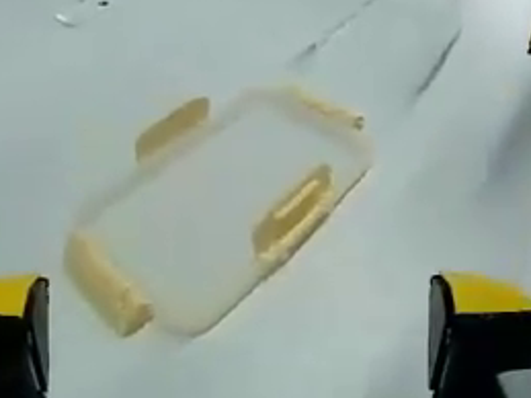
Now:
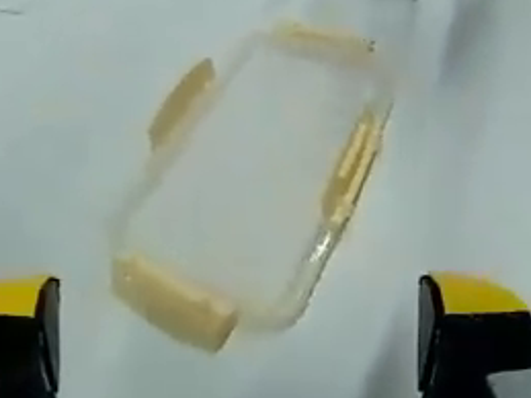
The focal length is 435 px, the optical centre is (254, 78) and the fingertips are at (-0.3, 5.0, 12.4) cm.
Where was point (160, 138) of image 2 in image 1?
[145, 152]
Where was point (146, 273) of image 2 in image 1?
[91, 254]
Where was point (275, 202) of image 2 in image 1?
[224, 230]
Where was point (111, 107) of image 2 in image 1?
[119, 121]
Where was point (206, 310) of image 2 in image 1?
[124, 297]
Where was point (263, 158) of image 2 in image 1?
[227, 193]
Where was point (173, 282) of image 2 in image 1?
[108, 267]
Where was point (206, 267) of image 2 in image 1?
[144, 266]
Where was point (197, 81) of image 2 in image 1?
[192, 115]
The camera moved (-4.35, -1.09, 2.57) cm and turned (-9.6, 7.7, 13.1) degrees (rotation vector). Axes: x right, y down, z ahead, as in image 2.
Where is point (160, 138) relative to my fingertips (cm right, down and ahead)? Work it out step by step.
In image 1: (145, 152)
Lens distortion: small
Without the rotation = (145, 152) rotated by (9.6, -7.7, -13.1) degrees = (96, 110)
Shift in x = 96 - 160 = -64 px
Pixels from centre = 96 - 254 = -158 px
Depth = (focal length * move right - pixels from centre * move ahead) / shift = (435 * (-4.35) - (-158) * 2.57) / (-64) = (-1892.25 - (-406.06)) / (-64) = -1486.19 / (-64) = 23.2 cm
Right of the camera: about -5.1 cm
Down from the camera: about 3.3 cm
From the fingertips = (right, down, depth) - fingertips = (-5.1, 3.3, 23.2) - (-0.3, 5.0, 12.4) = (-4.8, -1.7, 10.8) cm
If I closed now, would that point be between the fingertips? no
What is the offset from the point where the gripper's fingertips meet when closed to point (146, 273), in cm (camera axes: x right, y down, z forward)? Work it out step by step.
In image 1: (91, 254)
Lens distortion: large, but it mostly cancels out here
Without the rotation = (91, 254) rotated by (9.6, -7.7, -13.1) degrees = (70, 219)
Shift in x = 70 - 146 = -76 px
Pixels from centre = 70 - 254 = -184 px
Depth = (focal length * move right - pixels from centre * move ahead) / shift = (435 * (-4.35) - (-184) * 2.57) / (-76) = (-1892.25 - (-472.88)) / (-76) = -1419.37 / (-76) = 18.7 cm
Right of the camera: about -5.1 cm
Down from the camera: about 9.3 cm
From the fingertips = (right, down, depth) - fingertips = (-5.1, 9.3, 18.7) - (-0.3, 5.0, 12.4) = (-4.8, 4.3, 6.3) cm
If I closed now, would that point be between the fingertips? no
